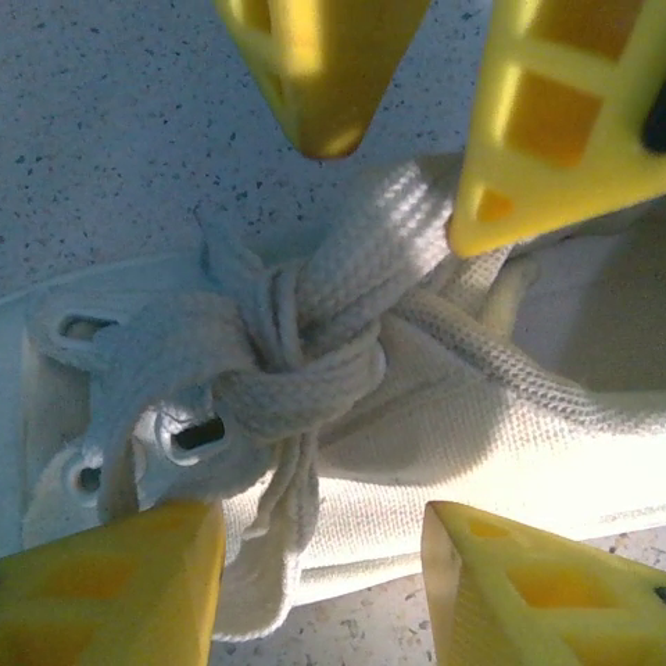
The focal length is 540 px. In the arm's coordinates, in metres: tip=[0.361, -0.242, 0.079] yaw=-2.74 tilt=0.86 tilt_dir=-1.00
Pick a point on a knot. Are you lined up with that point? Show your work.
Knot: pixel (287, 364)
Spot straight below the gripper: (332, 531)
Error right in the image ≈ 0.001 m
Error up in the image ≈ 0.022 m
Image right, in the arm's axes = (cos(yaw), sin(yaw)) = (cos(-2.74), sin(-2.74)) = (-0.920, -0.391)
Image up, in the arm's axes = (-sin(yaw), cos(yaw)) = (0.391, -0.920)
Move = error right × image right + error up × image up = 0.001 × (-0.920, -0.391) + 0.022 × (0.391, -0.920) = (0.008, -0.021) m
Goal = tip + move = (0.361, -0.242) + (0.008, -0.021) = (0.369, -0.263) m
Length of the move = √(0.008² + (-0.021)²) = 0.022 m
Lined up (within 0.02 m)? 0.022 ≥ 0.02, so no
